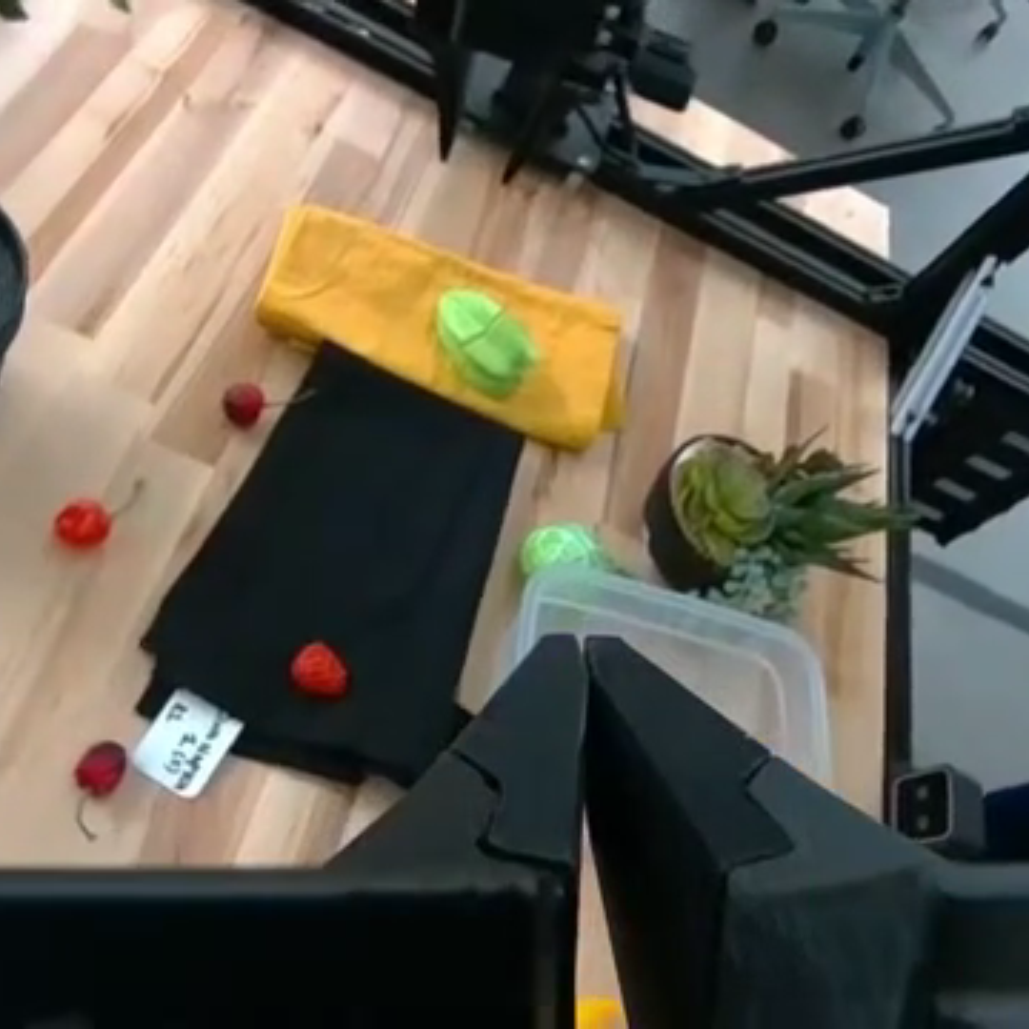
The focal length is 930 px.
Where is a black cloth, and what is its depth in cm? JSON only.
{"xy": [344, 558], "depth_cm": 50.5}
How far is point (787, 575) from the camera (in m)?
0.545
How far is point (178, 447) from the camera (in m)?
0.507
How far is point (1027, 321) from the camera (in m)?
2.353
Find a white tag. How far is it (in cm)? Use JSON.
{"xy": [184, 744], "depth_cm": 43.5}
